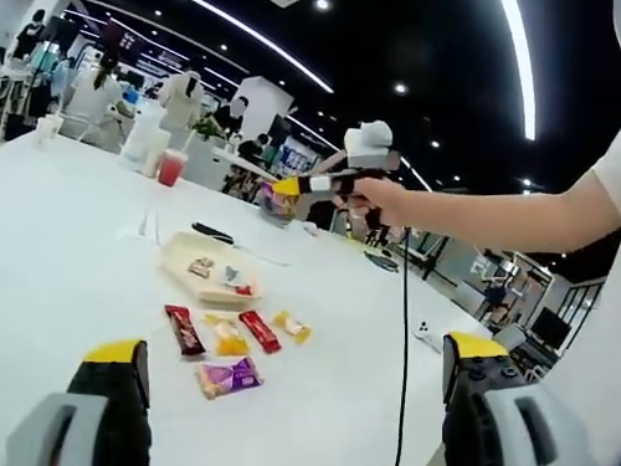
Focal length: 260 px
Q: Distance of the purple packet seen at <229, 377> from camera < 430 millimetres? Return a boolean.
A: True
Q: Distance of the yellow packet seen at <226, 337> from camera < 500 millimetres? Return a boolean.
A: True
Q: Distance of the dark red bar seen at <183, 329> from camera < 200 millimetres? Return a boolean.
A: False
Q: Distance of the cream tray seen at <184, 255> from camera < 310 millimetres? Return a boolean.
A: False
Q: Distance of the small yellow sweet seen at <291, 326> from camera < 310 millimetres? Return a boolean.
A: False
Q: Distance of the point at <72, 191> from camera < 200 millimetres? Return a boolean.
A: False
